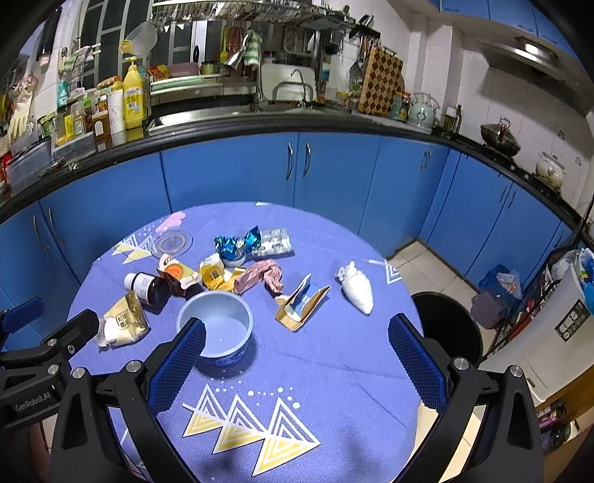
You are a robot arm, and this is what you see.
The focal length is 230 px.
Exceeds 3 inches in width: the white bag? Answer yes or no.
No.
What's nearer the camera in this picture, the bowl or the torn carton?
The bowl.
Which is at a greater distance from the camera, the white bag or the black round bin?
The black round bin.
